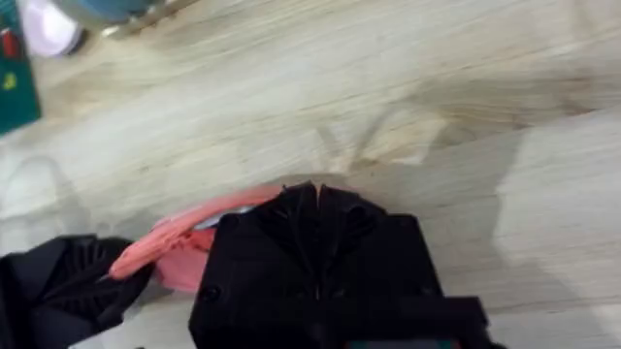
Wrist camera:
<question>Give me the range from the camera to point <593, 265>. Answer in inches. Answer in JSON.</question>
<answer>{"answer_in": 10.1}</answer>
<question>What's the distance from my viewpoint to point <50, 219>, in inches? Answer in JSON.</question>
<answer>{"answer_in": 16.8}</answer>
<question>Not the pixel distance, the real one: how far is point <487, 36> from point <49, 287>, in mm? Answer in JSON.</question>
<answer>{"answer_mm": 405}</answer>
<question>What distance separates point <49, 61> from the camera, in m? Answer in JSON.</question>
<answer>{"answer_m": 0.418}</answer>
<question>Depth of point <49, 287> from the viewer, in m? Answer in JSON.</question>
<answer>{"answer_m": 0.292}</answer>
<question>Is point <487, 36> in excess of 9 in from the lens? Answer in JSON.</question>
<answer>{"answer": true}</answer>
